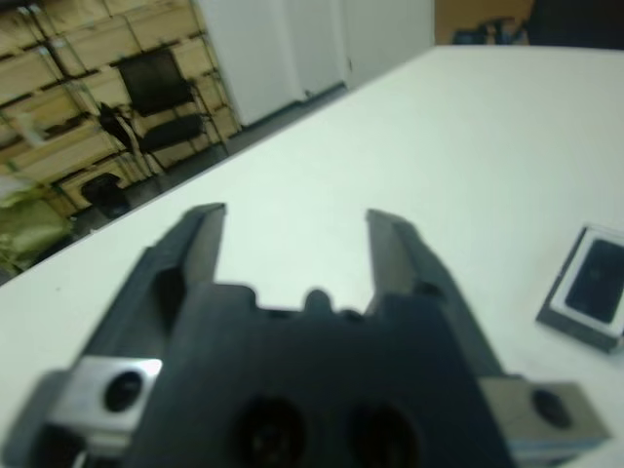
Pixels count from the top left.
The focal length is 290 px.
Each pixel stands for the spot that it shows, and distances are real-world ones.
What's the straight distance from the spot at (593, 293) over to the spot at (550, 298)? A rough figure will do. Spell it out.
three centimetres
Which is the more faraway one, the spot at (189, 105) or the spot at (550, 298)?
the spot at (189, 105)
Say the depth of the spot at (230, 45). A rough figure will do. Spell it out.
two hundred thirty-five centimetres
